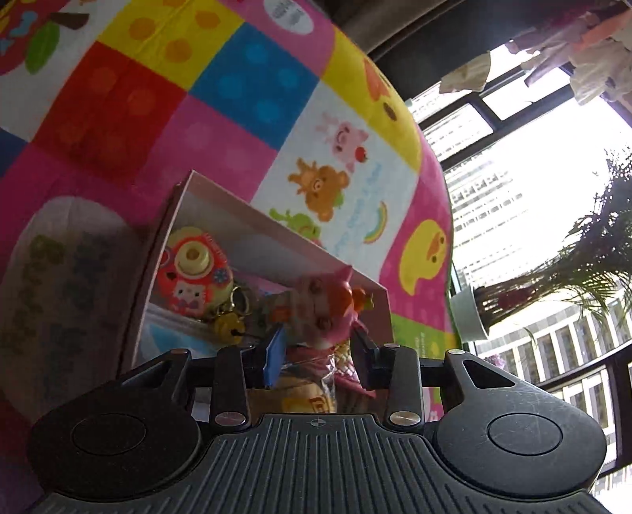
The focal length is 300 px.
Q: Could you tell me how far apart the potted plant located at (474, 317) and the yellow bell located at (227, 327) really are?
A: approximately 146 cm
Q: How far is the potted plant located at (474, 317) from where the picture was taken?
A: approximately 132 cm
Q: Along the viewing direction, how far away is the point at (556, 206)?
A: approximately 160 cm
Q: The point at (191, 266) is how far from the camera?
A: approximately 16 cm
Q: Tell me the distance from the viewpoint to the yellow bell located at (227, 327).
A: approximately 16 cm
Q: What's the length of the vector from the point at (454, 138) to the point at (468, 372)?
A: approximately 290 cm
